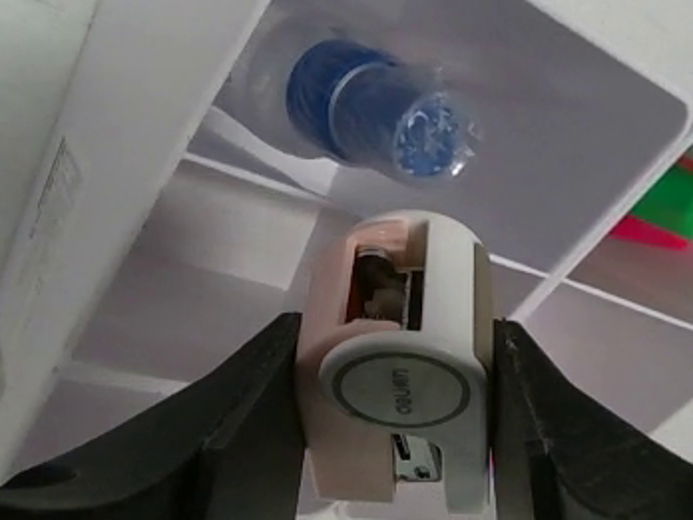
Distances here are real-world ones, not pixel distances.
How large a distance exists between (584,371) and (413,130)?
0.185 m

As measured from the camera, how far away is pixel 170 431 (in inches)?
3.63

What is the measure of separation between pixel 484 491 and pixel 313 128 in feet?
0.253

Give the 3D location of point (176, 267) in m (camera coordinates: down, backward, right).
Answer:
(0.002, -0.263, -0.055)

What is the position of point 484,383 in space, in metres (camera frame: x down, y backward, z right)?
(0.020, -0.126, 0.023)

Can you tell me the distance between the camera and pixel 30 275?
0.205 metres

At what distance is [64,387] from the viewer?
262 mm

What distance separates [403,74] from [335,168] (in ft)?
0.420

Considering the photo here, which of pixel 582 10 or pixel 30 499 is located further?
pixel 582 10

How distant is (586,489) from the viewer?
0.067 m

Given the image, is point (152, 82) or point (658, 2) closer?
point (152, 82)

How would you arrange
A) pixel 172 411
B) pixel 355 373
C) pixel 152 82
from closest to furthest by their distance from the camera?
pixel 172 411 → pixel 355 373 → pixel 152 82

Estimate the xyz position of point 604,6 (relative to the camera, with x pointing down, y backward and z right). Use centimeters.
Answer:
(-10.3, -30.7, 10.5)

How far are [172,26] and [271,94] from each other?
2.3 cm

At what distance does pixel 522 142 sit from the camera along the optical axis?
0.651 feet

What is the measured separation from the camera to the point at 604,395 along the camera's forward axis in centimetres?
27.5

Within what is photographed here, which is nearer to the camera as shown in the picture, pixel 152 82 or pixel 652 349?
pixel 152 82

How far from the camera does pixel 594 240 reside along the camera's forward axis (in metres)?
0.178

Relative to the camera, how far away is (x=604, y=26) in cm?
31.0

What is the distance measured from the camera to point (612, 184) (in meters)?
0.174

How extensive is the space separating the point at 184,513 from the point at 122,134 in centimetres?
10.4

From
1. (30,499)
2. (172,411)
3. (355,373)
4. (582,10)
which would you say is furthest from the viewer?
(582,10)

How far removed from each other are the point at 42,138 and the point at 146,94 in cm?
9.1
